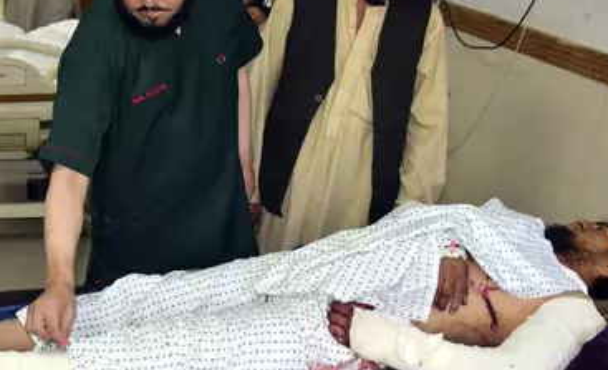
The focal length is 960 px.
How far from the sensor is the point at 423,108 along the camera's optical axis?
2.43 m

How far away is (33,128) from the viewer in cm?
322

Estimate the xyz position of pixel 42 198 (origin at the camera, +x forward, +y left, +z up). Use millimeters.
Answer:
(3855, 1056, -53)

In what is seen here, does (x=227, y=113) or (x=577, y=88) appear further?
(x=577, y=88)

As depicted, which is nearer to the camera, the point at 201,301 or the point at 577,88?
the point at 201,301

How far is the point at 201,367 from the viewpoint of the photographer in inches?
66.4

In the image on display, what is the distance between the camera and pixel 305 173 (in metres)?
2.49

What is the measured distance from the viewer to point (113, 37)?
1.76m

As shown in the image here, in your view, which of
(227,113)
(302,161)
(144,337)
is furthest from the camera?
(302,161)

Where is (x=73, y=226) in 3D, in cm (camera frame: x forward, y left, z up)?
(166, 40, -7)

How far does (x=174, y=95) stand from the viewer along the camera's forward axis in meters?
1.90

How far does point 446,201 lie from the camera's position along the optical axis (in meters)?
3.26

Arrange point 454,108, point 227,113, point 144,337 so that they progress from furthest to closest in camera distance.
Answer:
point 454,108 > point 227,113 > point 144,337

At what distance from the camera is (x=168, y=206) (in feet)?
6.59

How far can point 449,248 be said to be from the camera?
197cm

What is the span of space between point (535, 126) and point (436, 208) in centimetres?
85

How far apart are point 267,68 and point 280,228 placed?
1.45ft

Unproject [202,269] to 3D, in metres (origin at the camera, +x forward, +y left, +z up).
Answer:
(2.05, 0.22, -0.18)

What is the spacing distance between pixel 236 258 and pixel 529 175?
1.05m

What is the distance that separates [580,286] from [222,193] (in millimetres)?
776

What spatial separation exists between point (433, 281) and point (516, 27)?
1.22m

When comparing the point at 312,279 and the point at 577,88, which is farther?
the point at 577,88

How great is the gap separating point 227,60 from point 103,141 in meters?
0.31
